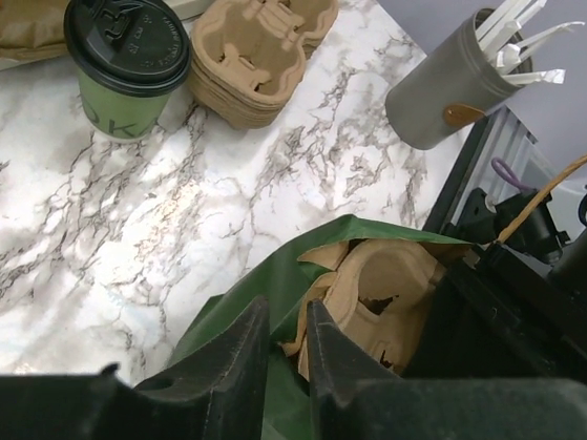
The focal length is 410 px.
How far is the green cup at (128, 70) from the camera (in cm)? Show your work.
True size ≈ 7.7 cm
Edges: (79, 70), (188, 70)
Size in the image = 188 − 79 = 109 px
Distance = focal length × true size / size in the image = 410 × 7.7 / 109 = 29.0 cm
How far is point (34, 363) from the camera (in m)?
0.317
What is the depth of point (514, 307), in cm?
16.6
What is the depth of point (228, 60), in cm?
42.1
